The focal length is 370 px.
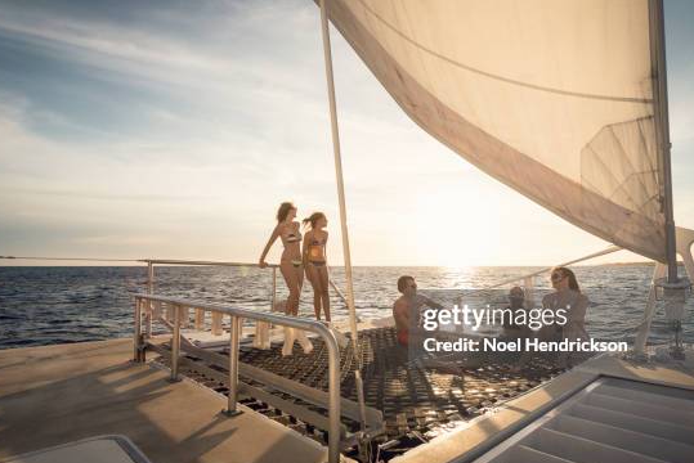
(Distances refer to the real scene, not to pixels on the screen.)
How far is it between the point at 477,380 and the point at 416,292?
186 centimetres

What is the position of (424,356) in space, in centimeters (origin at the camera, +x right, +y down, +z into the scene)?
(117, 193, 569)

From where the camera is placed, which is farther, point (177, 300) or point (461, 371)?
point (461, 371)

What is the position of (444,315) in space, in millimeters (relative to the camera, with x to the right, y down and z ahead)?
(1814, 1585, 6978)

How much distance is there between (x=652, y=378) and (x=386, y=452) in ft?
12.5

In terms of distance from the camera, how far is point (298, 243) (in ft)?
18.9

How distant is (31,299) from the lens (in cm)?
3946

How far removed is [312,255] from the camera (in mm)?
5589

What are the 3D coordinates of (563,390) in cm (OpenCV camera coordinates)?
(230, 170, 401)

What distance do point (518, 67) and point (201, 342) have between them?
5.72 m

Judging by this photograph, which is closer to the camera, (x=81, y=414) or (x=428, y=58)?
(x=81, y=414)

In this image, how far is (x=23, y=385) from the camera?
12.0 feet

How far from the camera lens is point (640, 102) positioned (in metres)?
3.80

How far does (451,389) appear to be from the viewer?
4.16 metres

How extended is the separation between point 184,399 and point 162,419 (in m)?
0.51

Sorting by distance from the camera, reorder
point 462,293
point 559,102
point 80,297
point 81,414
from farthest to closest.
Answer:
point 80,297 → point 462,293 → point 559,102 → point 81,414

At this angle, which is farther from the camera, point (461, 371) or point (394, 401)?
point (461, 371)

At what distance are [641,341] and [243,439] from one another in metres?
5.51

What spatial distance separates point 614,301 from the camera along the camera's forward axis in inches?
1453

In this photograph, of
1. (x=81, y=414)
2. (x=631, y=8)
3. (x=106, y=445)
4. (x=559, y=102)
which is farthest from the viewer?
(x=559, y=102)

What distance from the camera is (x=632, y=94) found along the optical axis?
149 inches

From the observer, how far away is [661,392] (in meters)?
4.12

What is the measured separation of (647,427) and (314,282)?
3.96 metres
